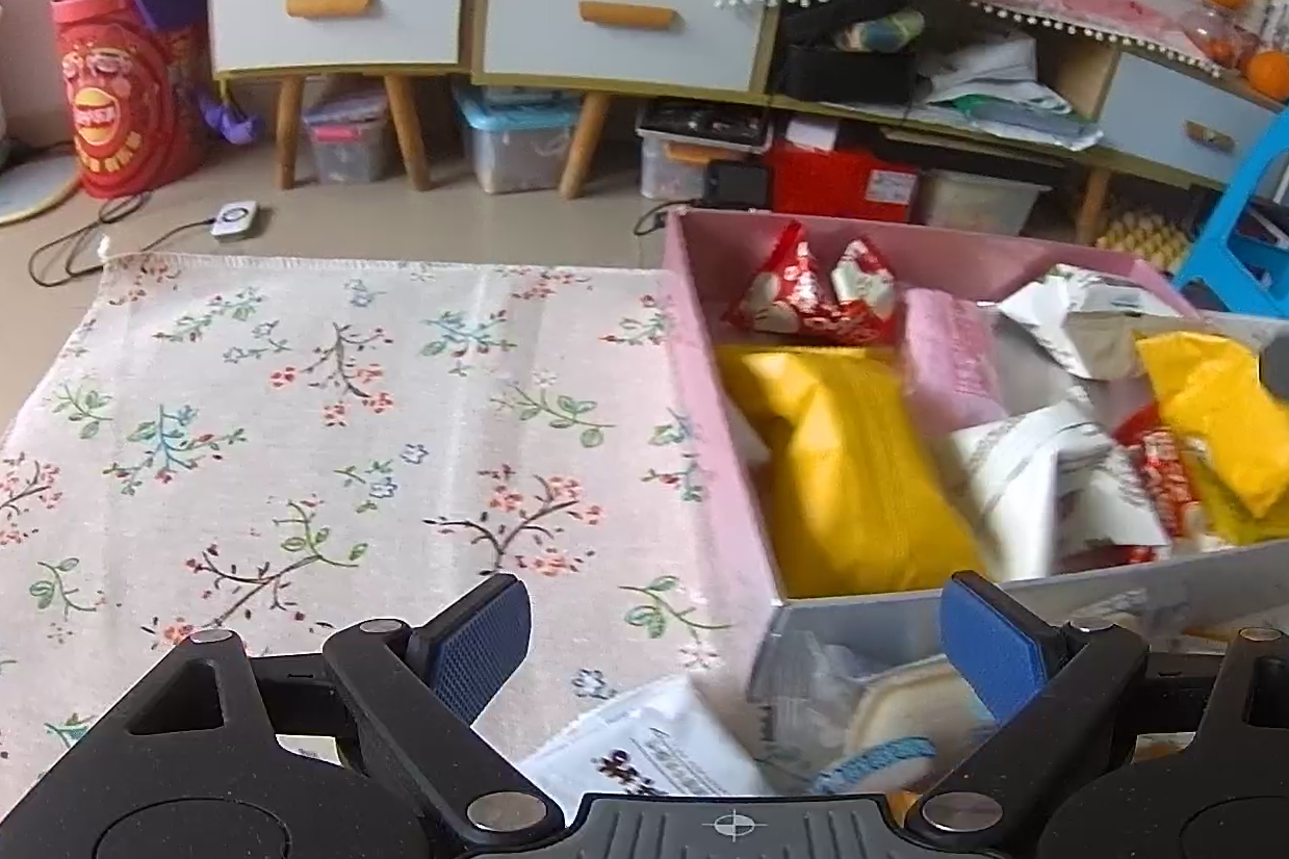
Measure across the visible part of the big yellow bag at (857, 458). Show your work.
Physical span ≈ 4.6 cm
Edges: (768, 485), (919, 440)
Span in the image = sqrt((919 - 768)^2 + (485 - 440)^2) = 158 px
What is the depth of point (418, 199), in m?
1.035
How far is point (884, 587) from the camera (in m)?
0.197
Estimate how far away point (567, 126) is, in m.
1.038
